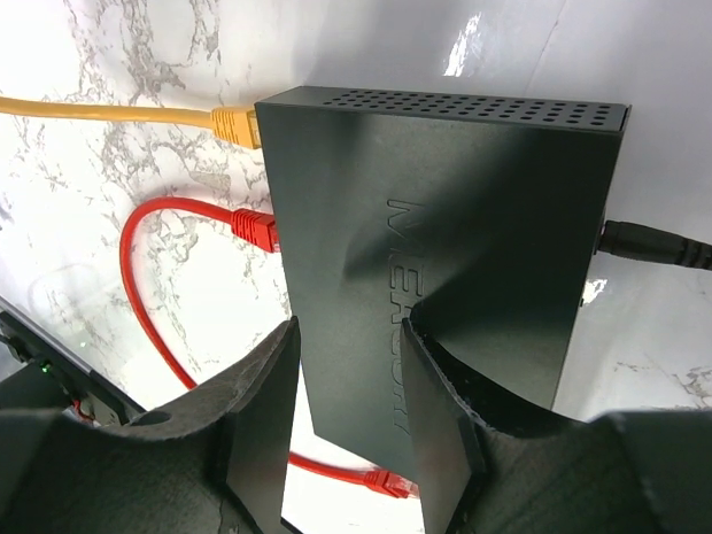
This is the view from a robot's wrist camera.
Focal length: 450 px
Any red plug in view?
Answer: yes
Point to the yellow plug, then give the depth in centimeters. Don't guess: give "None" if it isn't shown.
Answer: <235, 125>, 15.8 cm
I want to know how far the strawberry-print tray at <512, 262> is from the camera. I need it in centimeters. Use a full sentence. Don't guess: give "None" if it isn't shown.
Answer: None
